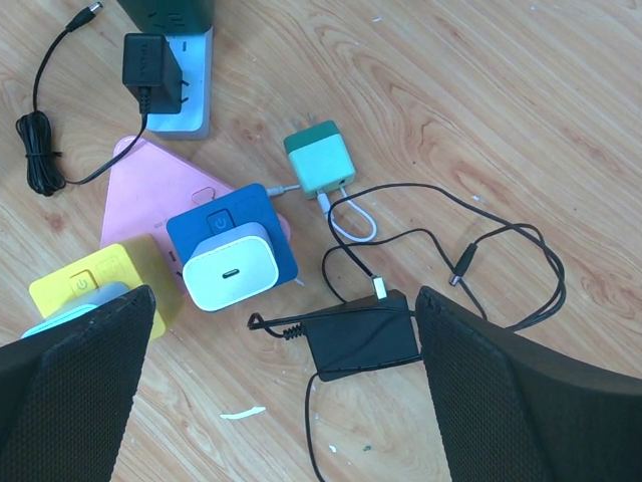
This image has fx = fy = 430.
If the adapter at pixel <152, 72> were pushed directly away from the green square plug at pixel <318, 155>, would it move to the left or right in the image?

left

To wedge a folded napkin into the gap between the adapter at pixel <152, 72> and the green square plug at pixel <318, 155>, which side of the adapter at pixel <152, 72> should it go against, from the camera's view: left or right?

right

